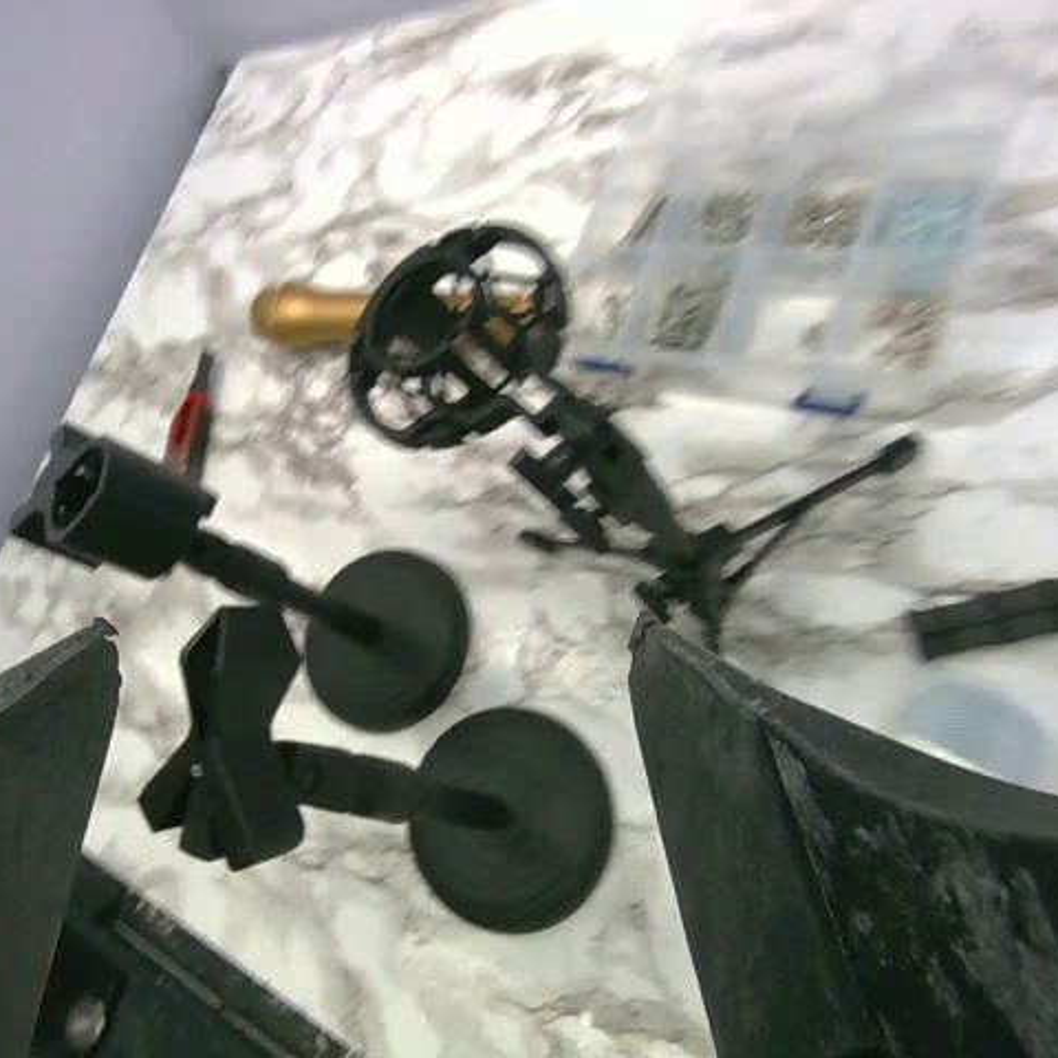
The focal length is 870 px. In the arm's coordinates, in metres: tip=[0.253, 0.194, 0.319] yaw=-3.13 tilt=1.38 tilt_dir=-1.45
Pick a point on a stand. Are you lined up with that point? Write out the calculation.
Stand: pixel (389, 622)
Where the gripper would land, going straight down: (740, 846)
Gap right in the picture ≈ -0.168 m
Gap up in the picture ≈ 0.135 m
Picture right, in the arm's axes = (cos(yaw), sin(yaw)) = (cos(-3.13), sin(-3.13)) = (-1.000, -0.012)
Picture up, in the arm's axes = (-sin(yaw), cos(yaw)) = (0.012, -1.000)
Move = gap right × picture right + gap up × picture up = -0.168 × (-1.000, -0.012) + 0.135 × (0.012, -1.000) = (0.170, -0.133) m
Target = tip + move = (0.253, 0.194) + (0.170, -0.133) = (0.423, 0.061) m
Distance to move = √(0.170² + (-0.133)²) = 0.216 m
Lined up (within 0.02 m)? 0.216 ≥ 0.02, so no
